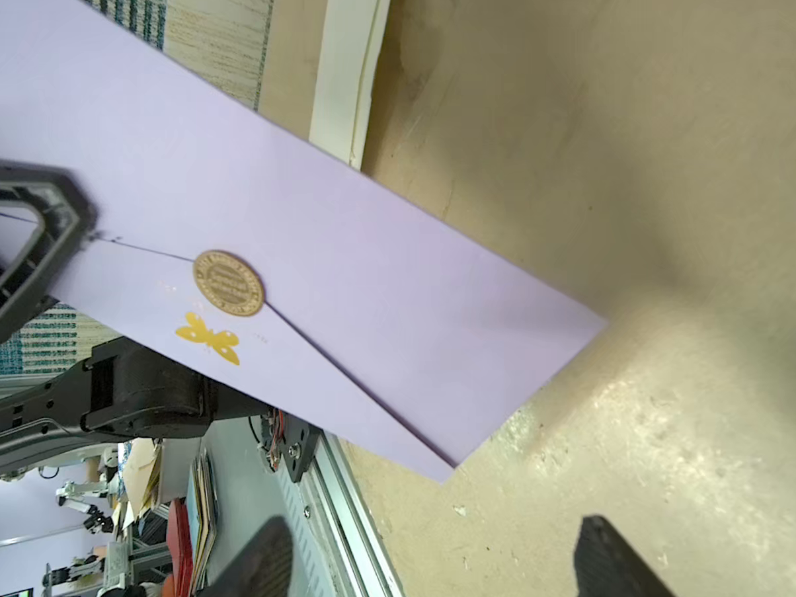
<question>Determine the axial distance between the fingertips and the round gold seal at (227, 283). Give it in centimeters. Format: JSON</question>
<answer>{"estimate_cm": 7.4}</answer>
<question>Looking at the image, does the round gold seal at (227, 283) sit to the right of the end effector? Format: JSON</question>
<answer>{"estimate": false}</answer>
